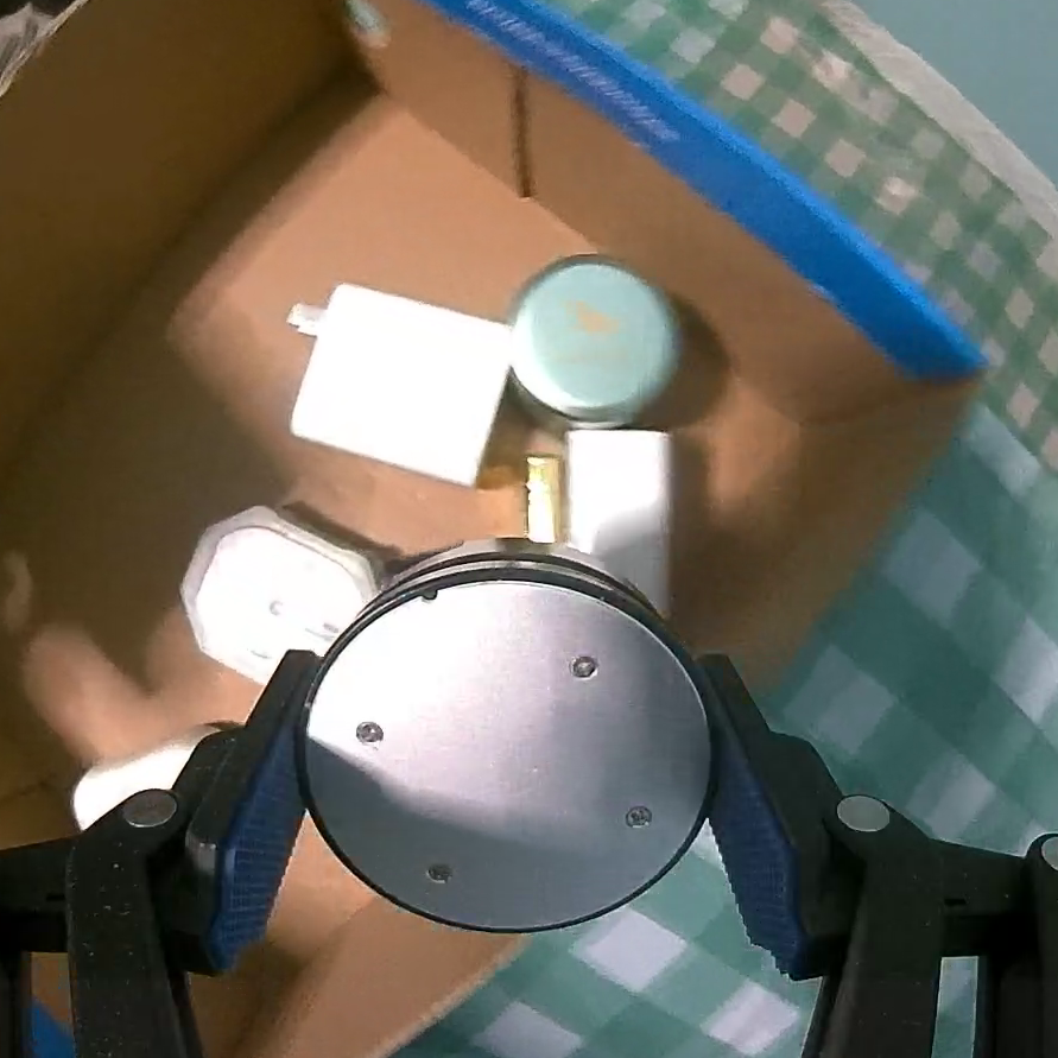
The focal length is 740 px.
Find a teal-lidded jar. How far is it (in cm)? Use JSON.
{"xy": [595, 340], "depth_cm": 17.8}
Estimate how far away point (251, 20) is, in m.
0.191
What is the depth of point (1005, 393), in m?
0.560
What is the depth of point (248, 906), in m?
0.074
